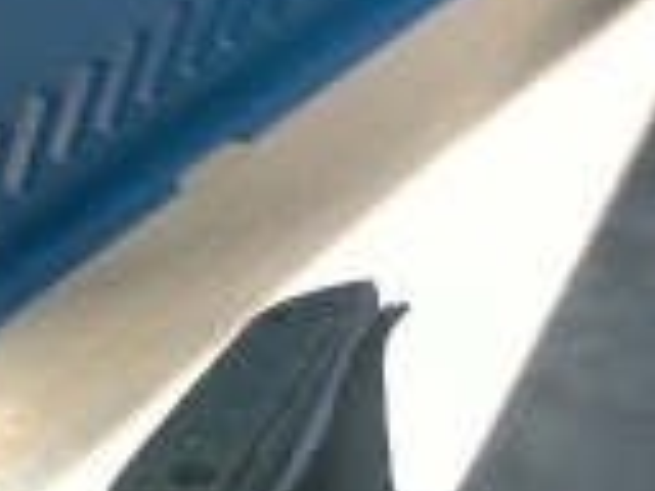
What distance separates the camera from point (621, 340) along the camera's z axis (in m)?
0.091

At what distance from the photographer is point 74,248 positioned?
15.1cm

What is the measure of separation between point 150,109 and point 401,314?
4.1 cm

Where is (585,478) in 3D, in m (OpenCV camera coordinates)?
(0.020, 0.018, 0.085)

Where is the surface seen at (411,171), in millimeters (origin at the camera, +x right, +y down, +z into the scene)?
(12, -11, 161)

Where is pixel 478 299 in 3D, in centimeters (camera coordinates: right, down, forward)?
(2.0, 0.7, 15.0)

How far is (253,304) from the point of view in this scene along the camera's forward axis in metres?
0.151

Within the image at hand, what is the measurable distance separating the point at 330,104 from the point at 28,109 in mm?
46

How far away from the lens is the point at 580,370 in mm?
90

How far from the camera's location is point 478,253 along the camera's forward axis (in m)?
0.154

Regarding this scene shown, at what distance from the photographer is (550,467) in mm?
86

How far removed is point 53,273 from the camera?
152 millimetres

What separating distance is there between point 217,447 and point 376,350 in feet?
0.068

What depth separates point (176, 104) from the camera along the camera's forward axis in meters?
0.154

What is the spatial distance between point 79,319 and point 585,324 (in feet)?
0.258

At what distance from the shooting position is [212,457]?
7.3 cm
